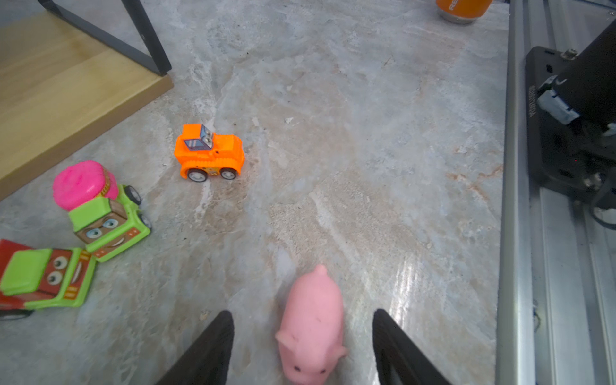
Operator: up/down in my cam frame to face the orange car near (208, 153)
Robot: up
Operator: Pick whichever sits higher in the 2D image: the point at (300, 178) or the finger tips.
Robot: the point at (300, 178)
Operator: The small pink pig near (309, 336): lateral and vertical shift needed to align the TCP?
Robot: right 0.3 centimeters, down 0.8 centimeters
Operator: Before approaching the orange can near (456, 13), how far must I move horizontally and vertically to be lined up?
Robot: right 20.5 centimeters, up 16.1 centimeters
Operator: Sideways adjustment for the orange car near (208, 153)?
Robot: left 6.2 centimeters
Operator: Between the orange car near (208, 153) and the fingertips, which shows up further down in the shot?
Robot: the fingertips
